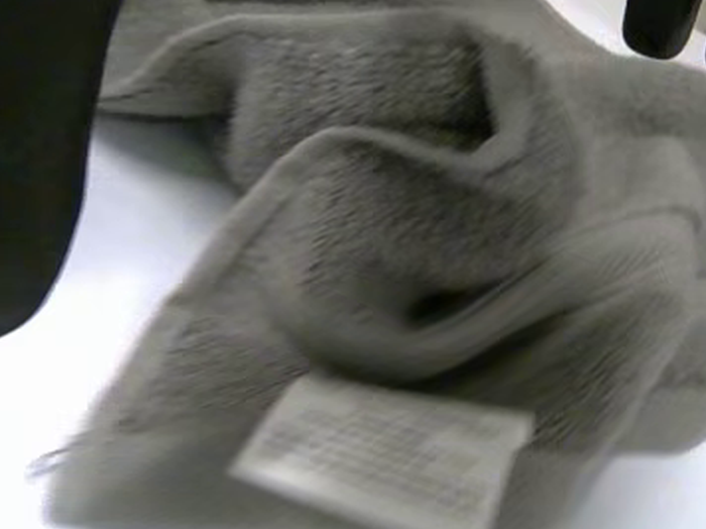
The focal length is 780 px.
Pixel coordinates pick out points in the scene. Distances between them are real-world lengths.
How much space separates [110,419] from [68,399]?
0.092 ft

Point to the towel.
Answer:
(476,212)

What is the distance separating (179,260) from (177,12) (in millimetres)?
114

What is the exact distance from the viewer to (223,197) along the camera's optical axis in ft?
0.887

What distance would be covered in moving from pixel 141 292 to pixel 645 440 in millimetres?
153

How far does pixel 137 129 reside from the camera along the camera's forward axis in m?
0.288

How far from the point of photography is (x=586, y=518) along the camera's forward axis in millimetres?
200

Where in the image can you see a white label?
(385,460)

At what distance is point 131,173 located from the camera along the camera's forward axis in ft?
0.887

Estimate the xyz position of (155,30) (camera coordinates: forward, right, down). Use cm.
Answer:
(29.9, -7.3, -8.8)

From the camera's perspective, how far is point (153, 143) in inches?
11.19

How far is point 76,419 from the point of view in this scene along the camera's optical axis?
0.192 metres

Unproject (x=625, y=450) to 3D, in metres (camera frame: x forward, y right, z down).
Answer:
(0.221, 0.079, 0.054)

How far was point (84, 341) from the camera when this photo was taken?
0.693 ft

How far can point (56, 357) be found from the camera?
20.6 centimetres
